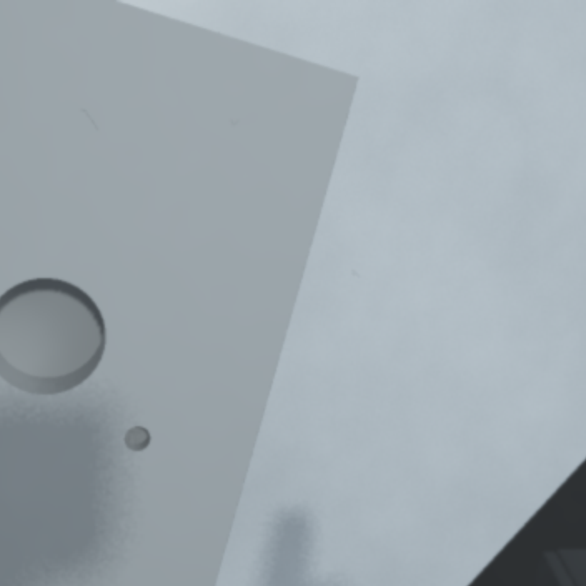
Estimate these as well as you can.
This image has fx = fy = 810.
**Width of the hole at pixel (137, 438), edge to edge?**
roughly 0.007 m

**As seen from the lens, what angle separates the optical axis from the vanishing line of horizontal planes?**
roughly 72 degrees

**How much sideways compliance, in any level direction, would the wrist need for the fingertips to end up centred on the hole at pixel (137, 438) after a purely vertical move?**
roughly 0.015 m

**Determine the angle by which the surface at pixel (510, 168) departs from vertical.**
roughly 90 degrees

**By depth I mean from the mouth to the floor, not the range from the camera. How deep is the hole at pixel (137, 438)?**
roughly 0.005 m

